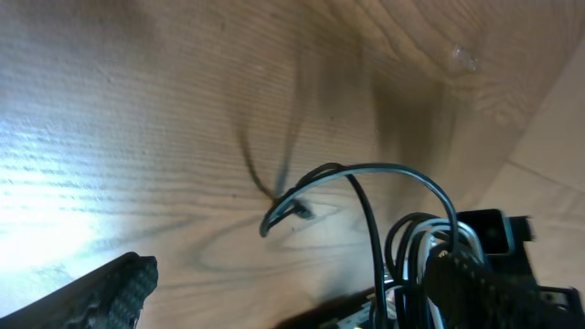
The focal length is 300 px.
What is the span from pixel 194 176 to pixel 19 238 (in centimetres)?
10.5

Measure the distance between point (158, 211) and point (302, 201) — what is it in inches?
5.77

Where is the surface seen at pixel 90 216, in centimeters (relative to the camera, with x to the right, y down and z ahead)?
(-13.2, 3.3, 19.0)

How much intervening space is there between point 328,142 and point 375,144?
82mm

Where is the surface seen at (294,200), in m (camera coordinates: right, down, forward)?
(0.000, 0.037, 0.308)

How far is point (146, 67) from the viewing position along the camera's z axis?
0.557 ft

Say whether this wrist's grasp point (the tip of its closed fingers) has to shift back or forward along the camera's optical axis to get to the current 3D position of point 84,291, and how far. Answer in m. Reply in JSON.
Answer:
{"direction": "back", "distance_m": 0.029}

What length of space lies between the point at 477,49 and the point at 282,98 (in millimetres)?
315

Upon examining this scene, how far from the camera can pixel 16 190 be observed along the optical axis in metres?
0.16

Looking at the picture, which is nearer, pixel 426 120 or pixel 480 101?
pixel 426 120

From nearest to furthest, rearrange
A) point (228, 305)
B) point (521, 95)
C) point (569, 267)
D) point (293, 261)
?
1. point (228, 305)
2. point (293, 261)
3. point (521, 95)
4. point (569, 267)

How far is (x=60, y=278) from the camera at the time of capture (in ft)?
0.65

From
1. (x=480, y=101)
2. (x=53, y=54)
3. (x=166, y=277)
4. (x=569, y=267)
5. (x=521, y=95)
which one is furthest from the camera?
(x=569, y=267)

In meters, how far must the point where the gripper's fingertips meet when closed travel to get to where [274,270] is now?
0.27

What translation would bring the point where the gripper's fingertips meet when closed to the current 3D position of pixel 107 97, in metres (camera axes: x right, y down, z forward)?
(-0.104, -0.071, 0.069)

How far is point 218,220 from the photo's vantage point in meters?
0.26

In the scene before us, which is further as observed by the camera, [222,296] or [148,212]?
[222,296]

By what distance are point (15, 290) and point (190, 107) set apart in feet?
0.52

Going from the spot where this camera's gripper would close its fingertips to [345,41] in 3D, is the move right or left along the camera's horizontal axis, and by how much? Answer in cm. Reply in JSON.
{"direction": "right", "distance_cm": 4.3}

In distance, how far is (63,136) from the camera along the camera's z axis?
0.528 feet

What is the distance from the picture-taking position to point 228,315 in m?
0.33

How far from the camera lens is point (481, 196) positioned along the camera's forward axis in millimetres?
781

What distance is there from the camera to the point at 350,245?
43.9 centimetres

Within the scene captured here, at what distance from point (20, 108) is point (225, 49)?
0.11 metres

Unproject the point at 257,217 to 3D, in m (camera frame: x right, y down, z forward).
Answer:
(-0.036, 0.051, 0.286)

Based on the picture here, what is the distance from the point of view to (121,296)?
8.0 centimetres

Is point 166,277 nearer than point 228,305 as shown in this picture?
Yes
